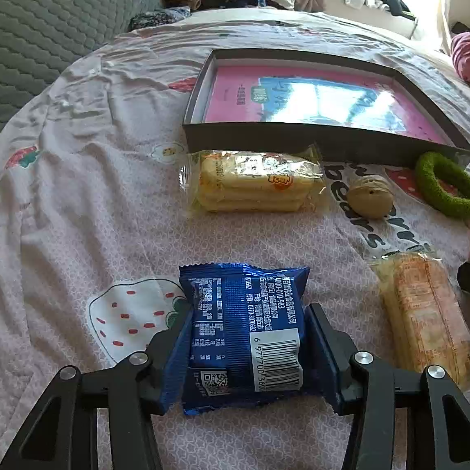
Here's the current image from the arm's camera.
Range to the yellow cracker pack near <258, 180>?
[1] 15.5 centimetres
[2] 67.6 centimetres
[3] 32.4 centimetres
[1]
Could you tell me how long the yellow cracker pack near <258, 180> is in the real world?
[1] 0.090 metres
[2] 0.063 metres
[1]
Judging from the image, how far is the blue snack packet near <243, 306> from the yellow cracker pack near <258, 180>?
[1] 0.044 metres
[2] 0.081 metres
[2]
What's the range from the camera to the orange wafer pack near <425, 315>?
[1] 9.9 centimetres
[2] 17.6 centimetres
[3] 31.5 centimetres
[1]
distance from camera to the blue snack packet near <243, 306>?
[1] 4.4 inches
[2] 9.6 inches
[1]
